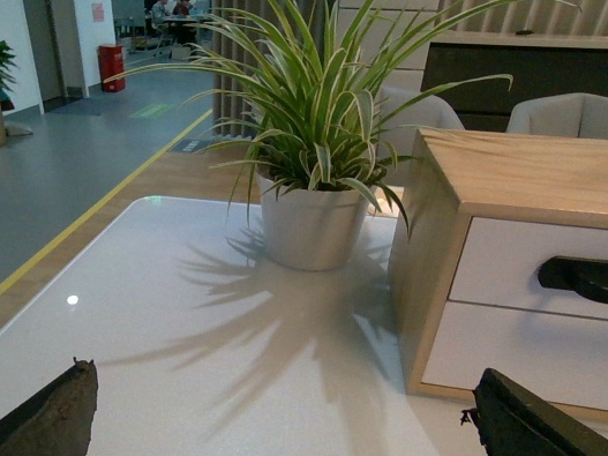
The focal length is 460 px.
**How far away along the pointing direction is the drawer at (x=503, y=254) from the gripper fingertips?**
25.5 cm.

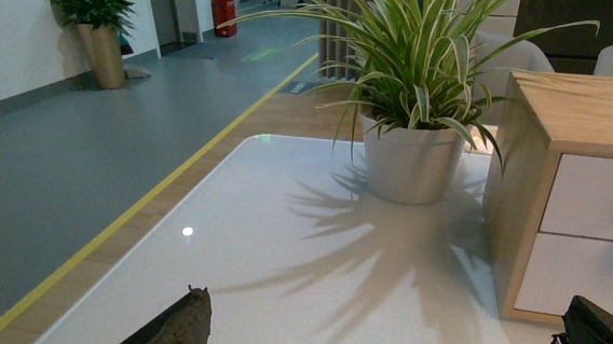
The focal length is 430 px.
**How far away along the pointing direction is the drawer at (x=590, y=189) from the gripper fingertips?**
25.4 cm.

